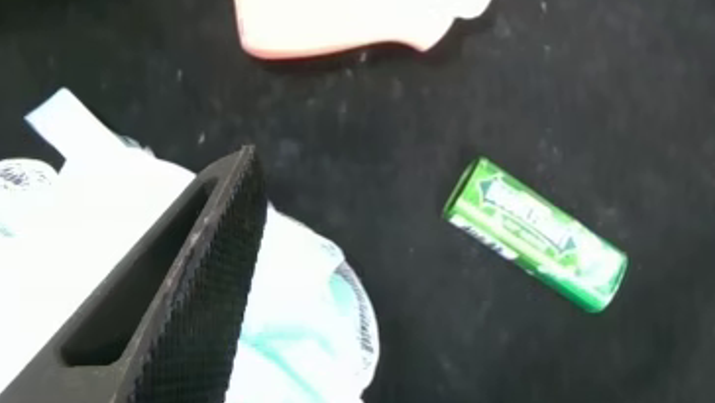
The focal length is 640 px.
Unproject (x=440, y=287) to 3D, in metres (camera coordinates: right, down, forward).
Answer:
(0.035, 0.036, 0.263)

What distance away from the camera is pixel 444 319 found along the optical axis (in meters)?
0.26

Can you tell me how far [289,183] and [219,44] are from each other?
0.212 feet

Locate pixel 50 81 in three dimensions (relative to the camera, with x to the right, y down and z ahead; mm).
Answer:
(-112, -45, 251)

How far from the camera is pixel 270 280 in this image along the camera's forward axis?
0.526 ft

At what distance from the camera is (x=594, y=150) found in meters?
0.29

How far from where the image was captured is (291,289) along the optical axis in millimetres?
161

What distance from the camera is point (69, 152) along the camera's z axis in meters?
0.23

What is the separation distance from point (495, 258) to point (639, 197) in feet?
0.28

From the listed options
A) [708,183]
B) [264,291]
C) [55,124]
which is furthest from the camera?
[708,183]

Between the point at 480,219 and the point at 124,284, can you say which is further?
the point at 480,219

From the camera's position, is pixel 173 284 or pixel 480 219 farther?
pixel 480 219

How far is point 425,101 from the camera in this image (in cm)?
28.0

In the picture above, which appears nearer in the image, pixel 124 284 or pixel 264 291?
pixel 124 284

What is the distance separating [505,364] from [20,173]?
18.6 cm

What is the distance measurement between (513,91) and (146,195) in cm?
18.1

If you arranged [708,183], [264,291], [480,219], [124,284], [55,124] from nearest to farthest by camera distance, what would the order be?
[124,284] < [264,291] < [55,124] < [480,219] < [708,183]

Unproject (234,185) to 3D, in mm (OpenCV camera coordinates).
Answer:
(-20, -3, 108)

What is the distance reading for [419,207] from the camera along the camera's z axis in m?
0.27

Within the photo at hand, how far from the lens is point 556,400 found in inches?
10.28

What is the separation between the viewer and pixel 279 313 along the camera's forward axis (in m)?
0.16

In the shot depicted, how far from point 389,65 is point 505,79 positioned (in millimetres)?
57

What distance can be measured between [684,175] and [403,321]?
16.5 cm
